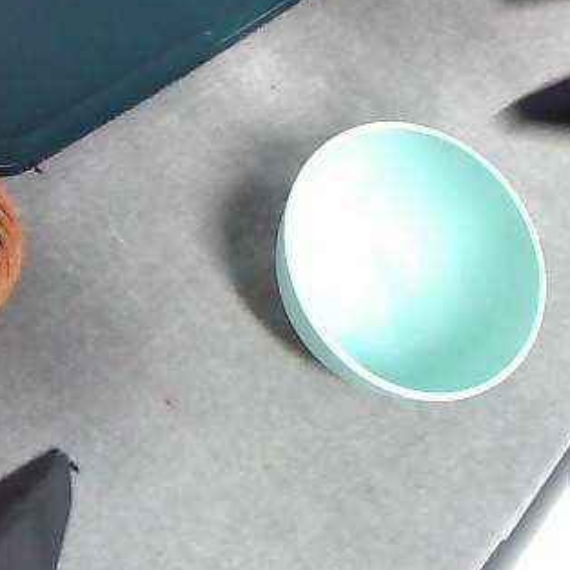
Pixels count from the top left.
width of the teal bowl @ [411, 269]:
12 centimetres
